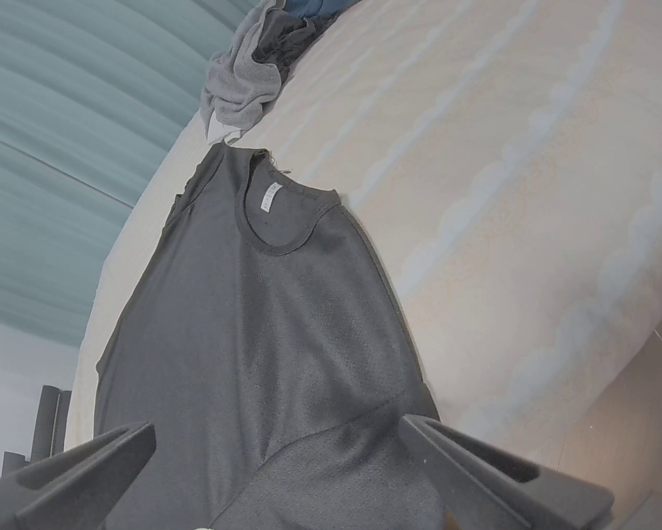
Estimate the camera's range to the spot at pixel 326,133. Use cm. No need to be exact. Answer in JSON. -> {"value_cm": 26}
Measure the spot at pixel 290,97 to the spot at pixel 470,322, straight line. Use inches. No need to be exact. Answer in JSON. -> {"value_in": 15}
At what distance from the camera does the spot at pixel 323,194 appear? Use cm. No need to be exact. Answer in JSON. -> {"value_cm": 22}
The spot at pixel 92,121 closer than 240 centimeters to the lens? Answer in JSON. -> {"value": true}
